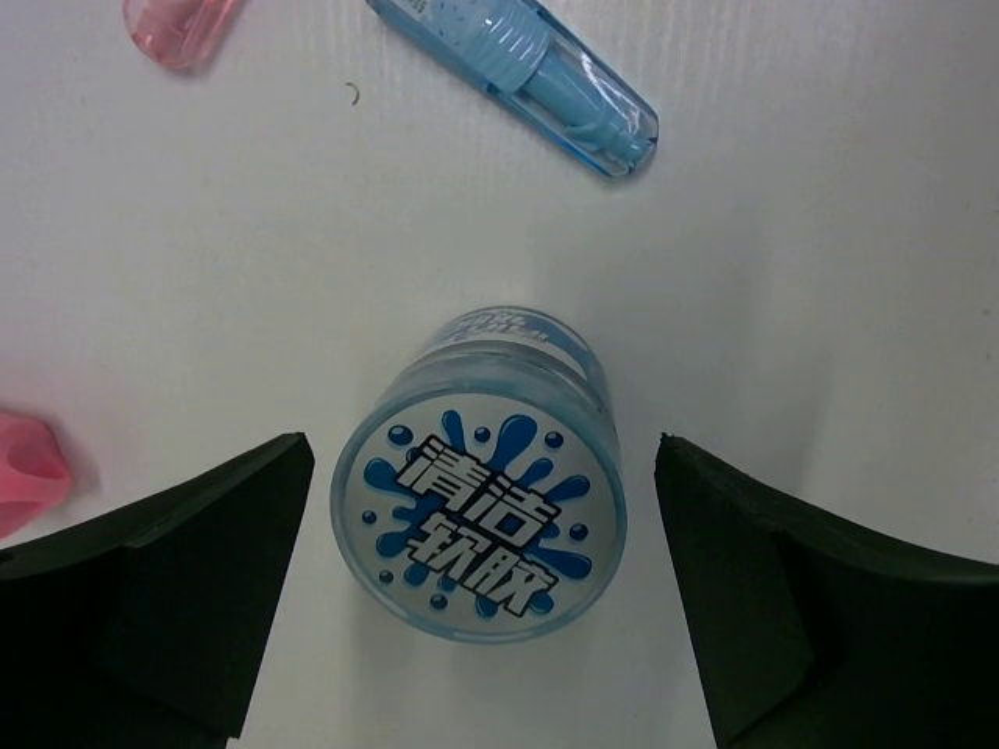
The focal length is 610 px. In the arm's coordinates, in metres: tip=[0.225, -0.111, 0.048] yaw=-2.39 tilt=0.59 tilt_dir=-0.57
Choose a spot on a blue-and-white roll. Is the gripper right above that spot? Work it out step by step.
Blue-and-white roll: at (479, 525)
Going straight down, the gripper lands at: (477, 451)
Gap right in the picture ~ 0.004 m
Gap up in the picture ~ -0.007 m
Picture right, in the arm's axes = (cos(yaw), sin(yaw)) = (cos(-2.39), sin(-2.39)) = (-0.731, -0.683)
Picture up, in the arm's axes = (-sin(yaw), cos(yaw)) = (0.683, -0.731)
Move = gap right * picture right + gap up * picture up = 0.004 * (-0.731, -0.683) + (-0.007) * (0.683, -0.731) = (-0.008, 0.002) m
Goal = tip + move = (0.225, -0.111) + (-0.008, 0.002) = (0.217, -0.109) m
Length of the move = sqrt((-0.008)**2 + 0.002**2) = 0.008 m
Lined up (within 0.02 m)? 0.008 < 0.02, so yes
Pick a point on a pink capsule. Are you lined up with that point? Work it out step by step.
Pink capsule: at (180, 24)
Going straight down, the gripper lands at: (477, 451)
Gap right in the picture ~ -0.086 m
Gap up in the picture ~ 0.104 m
Picture right, in the arm's axes = (cos(yaw), sin(yaw)) = (cos(-2.39), sin(-2.39)) = (-0.731, -0.683)
Picture up, in the arm's axes = (-sin(yaw), cos(yaw)) = (0.683, -0.731)
Move = gap right * picture right + gap up * picture up = -0.086 * (-0.731, -0.683) + 0.104 * (0.683, -0.731) = (0.134, -0.017) m
Goal = tip + move = (0.225, -0.111) + (0.134, -0.017) = (0.359, -0.128) m
Length of the move = sqrt(0.134**2 + (-0.017)**2) = 0.135 m
Lined up (within 0.02 m)? 0.135 >= 0.02, so no
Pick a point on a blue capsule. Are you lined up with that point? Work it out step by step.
Blue capsule: at (523, 70)
Going straight down, the gripper lands at: (477, 451)
Gap right in the picture ~ 0.007 m
Gap up in the picture ~ 0.089 m
Picture right, in the arm's axes = (cos(yaw), sin(yaw)) = (cos(-2.39), sin(-2.39)) = (-0.731, -0.683)
Picture up, in the arm's axes = (-sin(yaw), cos(yaw)) = (0.683, -0.731)
Move = gap right * picture right + gap up * picture up = 0.007 * (-0.731, -0.683) + 0.089 * (0.683, -0.731) = (0.056, -0.070) m
Goal = tip + move = (0.225, -0.111) + (0.056, -0.070) = (0.281, -0.181) m
Length of the move = sqrt(0.056**2 + (-0.070)**2) = 0.090 m
Lined up (within 0.02 m)? 0.090 >= 0.02, so no
